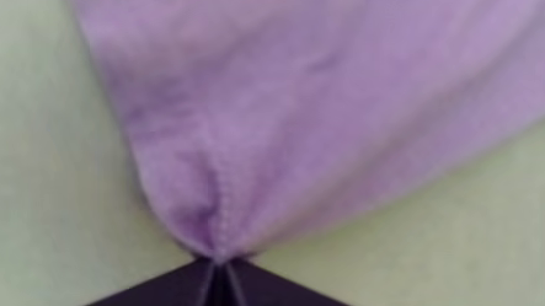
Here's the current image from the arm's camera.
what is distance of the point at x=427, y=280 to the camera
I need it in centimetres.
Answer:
It's 16.1 centimetres away.
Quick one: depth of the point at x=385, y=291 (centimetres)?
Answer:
Somewhere near 15.6 centimetres.
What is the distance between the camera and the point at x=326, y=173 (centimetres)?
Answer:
Close to 13.9 centimetres.
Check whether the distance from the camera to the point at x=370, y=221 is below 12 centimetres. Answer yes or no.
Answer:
no
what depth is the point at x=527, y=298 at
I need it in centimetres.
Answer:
It's about 18.3 centimetres away.
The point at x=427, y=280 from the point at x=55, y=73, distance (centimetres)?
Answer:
Approximately 15.8 centimetres.
